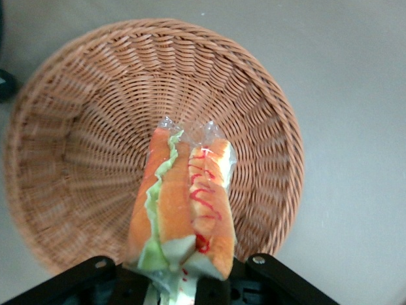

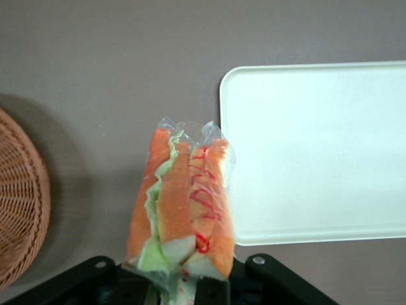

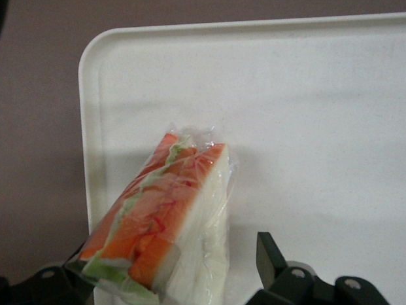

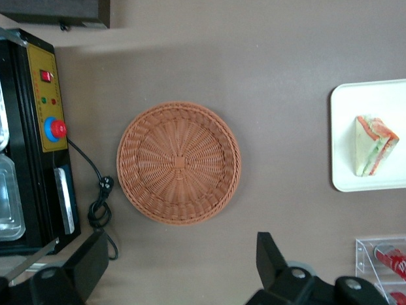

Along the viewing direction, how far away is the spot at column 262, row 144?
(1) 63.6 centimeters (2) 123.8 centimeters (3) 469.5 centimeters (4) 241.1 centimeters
1
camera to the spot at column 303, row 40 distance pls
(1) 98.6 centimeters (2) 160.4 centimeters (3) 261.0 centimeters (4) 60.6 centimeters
4
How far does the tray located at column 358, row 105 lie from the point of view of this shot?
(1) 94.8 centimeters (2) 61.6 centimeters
2
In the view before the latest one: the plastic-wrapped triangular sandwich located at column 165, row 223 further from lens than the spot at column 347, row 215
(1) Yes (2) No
2
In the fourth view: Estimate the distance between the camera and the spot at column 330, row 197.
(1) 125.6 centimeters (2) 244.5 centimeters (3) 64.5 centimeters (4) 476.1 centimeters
3
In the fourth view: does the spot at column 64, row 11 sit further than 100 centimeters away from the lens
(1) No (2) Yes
1
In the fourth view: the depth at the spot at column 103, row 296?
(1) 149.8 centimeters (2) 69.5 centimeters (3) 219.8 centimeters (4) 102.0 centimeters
2
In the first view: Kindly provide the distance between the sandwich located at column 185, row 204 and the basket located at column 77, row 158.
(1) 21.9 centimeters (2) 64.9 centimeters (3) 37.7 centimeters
1
